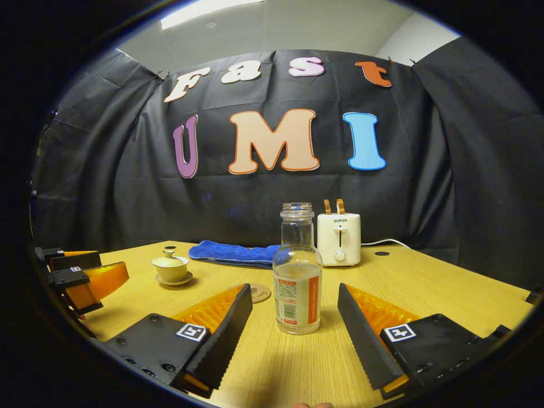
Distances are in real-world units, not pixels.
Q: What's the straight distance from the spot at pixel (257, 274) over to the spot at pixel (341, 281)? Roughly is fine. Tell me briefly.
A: roughly 0.21 meters
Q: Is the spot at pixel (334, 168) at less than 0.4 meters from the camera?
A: No
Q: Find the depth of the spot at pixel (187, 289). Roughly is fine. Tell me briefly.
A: Its depth is about 0.32 meters.
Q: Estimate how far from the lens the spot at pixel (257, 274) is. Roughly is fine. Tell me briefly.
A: Depth: 0.44 meters.
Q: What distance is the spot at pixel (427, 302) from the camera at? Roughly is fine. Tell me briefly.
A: Somewhere near 0.18 meters.
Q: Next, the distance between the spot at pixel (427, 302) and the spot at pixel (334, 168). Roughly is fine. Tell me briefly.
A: It's about 0.61 meters.
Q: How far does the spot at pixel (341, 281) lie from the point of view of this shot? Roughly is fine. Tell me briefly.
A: Looks like 0.36 meters.
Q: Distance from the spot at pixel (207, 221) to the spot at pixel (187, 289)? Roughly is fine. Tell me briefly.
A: It comes to 0.47 meters.
